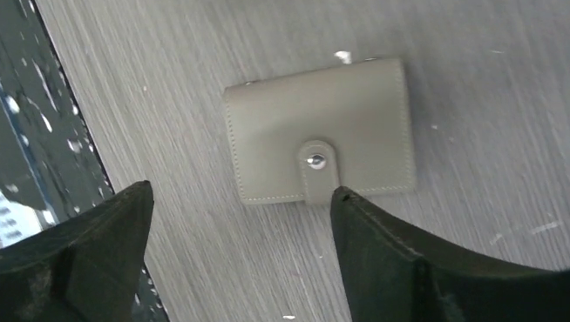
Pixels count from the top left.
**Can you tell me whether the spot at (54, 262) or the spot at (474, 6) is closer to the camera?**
the spot at (54, 262)

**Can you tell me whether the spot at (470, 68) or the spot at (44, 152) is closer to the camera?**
the spot at (470, 68)

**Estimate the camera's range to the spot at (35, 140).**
about 280 millimeters

